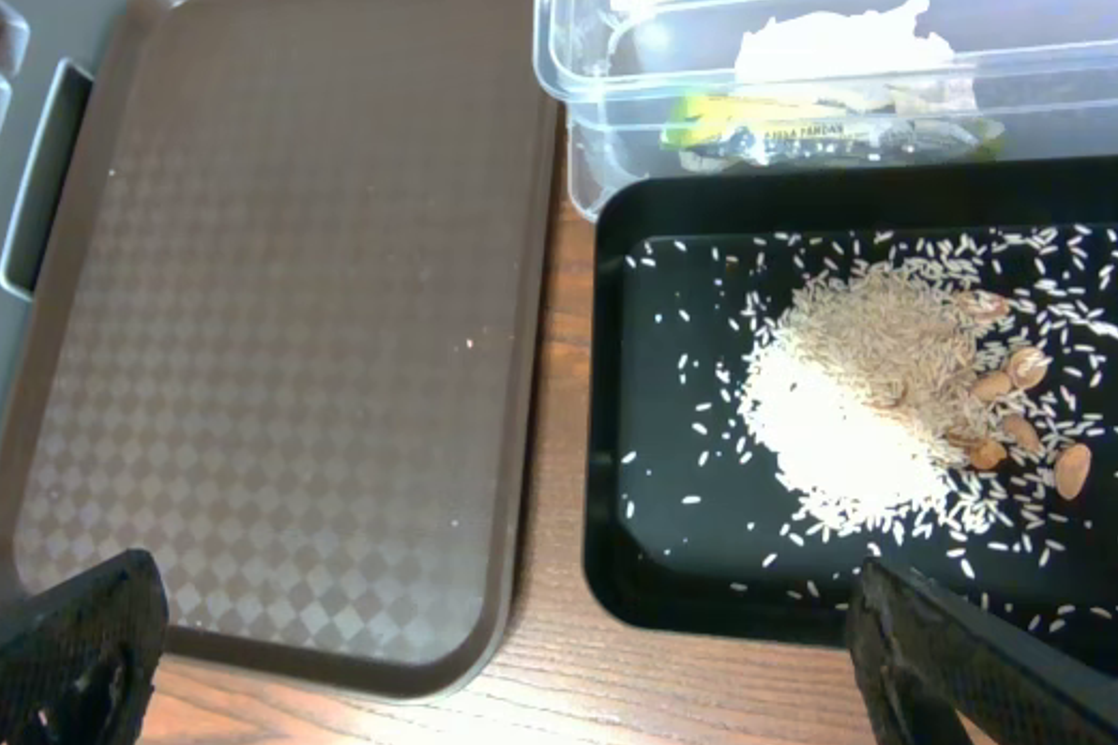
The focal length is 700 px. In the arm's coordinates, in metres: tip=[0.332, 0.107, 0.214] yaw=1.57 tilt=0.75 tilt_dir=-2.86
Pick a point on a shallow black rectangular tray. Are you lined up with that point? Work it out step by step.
Shallow black rectangular tray: at (667, 555)
Where the gripper would land if lowered straight down: (624, 587)
Gap right in the picture ≈ 0.018 m
Gap up in the picture ≈ 0.013 m
Picture right, in the arm's axes = (cos(yaw), sin(yaw)) = (cos(1.57), sin(1.57)) = (0.001, 1.000)
Picture up, in the arm's axes = (-sin(yaw), cos(yaw)) = (-1.000, 0.001)
Move = gap right × picture right + gap up × picture up = 0.018 × (0.001, 1.000) + 0.013 × (-1.000, 0.001) = (-0.013, 0.018) m
Goal = tip + move = (0.332, 0.107) + (-0.013, 0.018) = (0.319, 0.125) m
Length of the move = √((-0.013)² + 0.018²) = 0.022 m
Lined up (within 0.02 m)? 0.022 ≥ 0.02, so no
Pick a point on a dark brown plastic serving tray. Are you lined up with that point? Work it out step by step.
Dark brown plastic serving tray: at (268, 416)
Where the gripper would land if lowered straight down: (624, 587)
Gap right in the picture ≈ -0.179 m
Gap up in the picture ≈ 0.082 m
Picture right, in the arm's axes = (cos(yaw), sin(yaw)) = (cos(1.57), sin(1.57)) = (0.001, 1.000)
Picture up, in the arm's axes = (-sin(yaw), cos(yaw)) = (-1.000, 0.001)
Move = gap right × picture right + gap up × picture up = -0.179 × (0.001, 1.000) + 0.082 × (-1.000, 0.001) = (-0.082, -0.179) m
Goal = tip + move = (0.332, 0.107) + (-0.082, -0.179) = (0.250, -0.072) m
Length of the move = √((-0.082)² + (-0.179)²) = 0.197 m
Lined up (within 0.02 m)? 0.197 ≥ 0.02, so no
